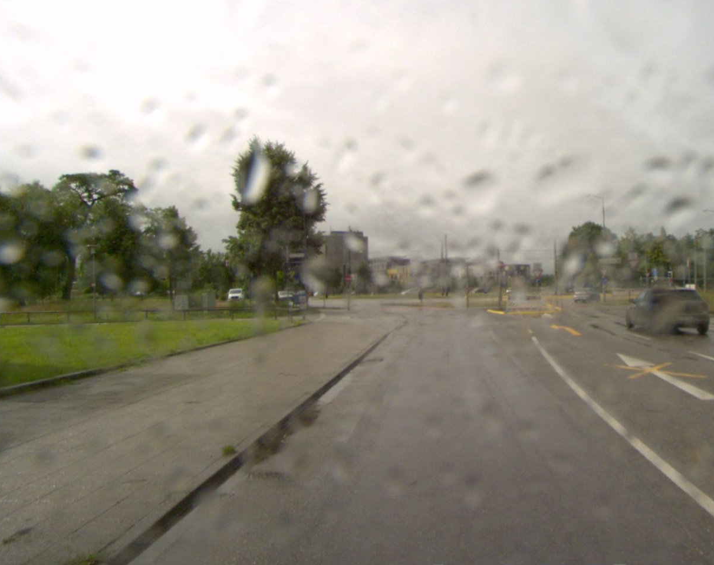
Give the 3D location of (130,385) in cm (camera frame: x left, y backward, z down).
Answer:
(378, -993, 178)

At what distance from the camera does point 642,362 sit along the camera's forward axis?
34.6 feet

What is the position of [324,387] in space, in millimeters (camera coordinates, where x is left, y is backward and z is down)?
(479, -9334, 1801)

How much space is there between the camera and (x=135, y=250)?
163ft

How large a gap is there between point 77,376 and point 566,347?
11.3 metres

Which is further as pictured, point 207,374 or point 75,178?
point 75,178

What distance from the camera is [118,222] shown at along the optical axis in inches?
2028

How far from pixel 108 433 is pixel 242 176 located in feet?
110

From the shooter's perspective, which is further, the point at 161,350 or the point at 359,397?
the point at 161,350

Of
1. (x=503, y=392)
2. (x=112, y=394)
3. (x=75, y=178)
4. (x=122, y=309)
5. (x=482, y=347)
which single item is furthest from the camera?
(x=75, y=178)

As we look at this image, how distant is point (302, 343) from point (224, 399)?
8298 mm

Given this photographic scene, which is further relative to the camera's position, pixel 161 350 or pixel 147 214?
pixel 147 214

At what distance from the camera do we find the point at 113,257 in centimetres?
4842

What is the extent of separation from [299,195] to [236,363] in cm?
2735

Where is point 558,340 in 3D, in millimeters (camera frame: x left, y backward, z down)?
(-6309, -15853, 1798)

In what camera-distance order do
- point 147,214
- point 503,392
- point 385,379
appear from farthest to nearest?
point 147,214 > point 385,379 > point 503,392

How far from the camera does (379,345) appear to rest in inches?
639

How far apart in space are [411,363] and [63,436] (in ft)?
24.6

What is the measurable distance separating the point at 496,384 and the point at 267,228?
95.4ft

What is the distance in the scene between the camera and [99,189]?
5598cm

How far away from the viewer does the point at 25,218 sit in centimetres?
4628

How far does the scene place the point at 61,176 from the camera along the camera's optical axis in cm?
5438

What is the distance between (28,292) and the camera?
161 feet
